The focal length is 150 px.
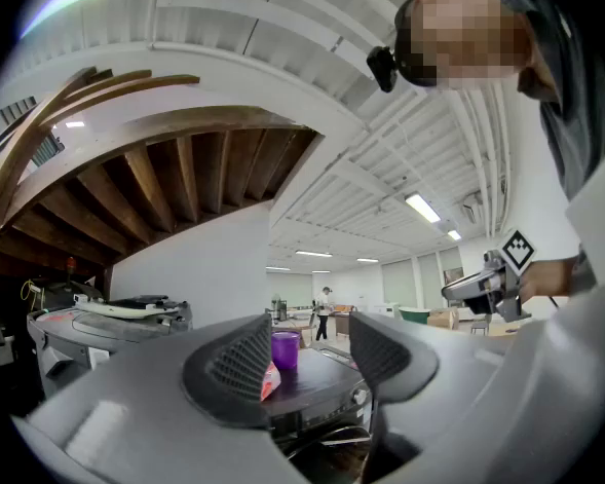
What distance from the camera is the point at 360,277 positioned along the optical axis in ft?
20.58

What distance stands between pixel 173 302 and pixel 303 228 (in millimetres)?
2611

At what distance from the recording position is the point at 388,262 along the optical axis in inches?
227.67

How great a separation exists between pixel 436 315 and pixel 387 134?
4.69 m

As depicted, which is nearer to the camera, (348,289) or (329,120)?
(329,120)

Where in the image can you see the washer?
(313,385)

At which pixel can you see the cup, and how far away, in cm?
(284, 351), 68.4 cm

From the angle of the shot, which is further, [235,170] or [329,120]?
[235,170]

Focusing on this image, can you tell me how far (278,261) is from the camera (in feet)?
18.79

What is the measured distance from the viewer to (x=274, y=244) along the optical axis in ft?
13.97

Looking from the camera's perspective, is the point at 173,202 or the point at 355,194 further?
the point at 355,194

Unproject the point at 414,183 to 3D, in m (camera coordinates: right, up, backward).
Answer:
(1.381, 0.720, -1.580)

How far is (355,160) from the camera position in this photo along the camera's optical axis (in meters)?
1.54

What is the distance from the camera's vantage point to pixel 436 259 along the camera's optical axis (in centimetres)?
432.4

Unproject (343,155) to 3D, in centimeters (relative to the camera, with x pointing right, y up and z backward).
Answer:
(35.4, 75.0, -120.5)

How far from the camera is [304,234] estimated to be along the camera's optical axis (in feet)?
11.70

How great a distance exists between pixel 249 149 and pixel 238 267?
1242 millimetres

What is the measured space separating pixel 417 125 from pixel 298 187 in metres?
1.35

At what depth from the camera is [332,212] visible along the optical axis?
8.608 ft
